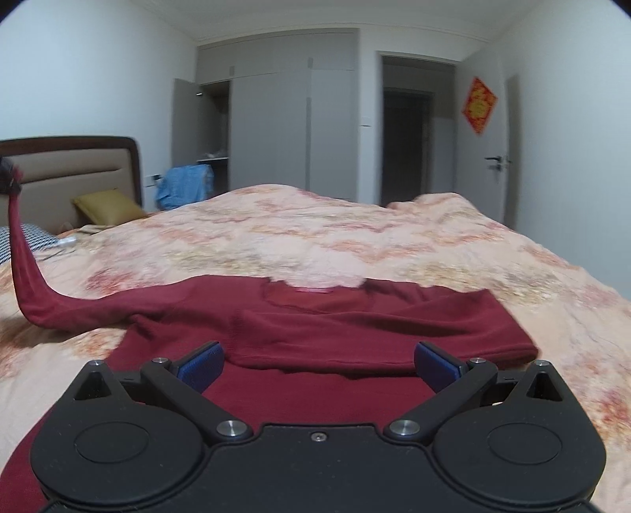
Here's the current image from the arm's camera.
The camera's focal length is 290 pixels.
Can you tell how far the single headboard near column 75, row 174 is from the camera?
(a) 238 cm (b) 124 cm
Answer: (b) 124 cm
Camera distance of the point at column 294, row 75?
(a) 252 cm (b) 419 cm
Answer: (a) 252 cm
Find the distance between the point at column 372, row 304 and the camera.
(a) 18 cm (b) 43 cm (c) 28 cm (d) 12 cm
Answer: (b) 43 cm
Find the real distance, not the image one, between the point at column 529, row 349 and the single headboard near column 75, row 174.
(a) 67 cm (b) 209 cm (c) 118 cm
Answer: (b) 209 cm
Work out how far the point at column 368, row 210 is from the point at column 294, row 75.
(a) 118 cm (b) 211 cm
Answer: (b) 211 cm
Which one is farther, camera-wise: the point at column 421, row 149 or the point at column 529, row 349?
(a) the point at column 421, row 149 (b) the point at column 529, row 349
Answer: (a) the point at column 421, row 149
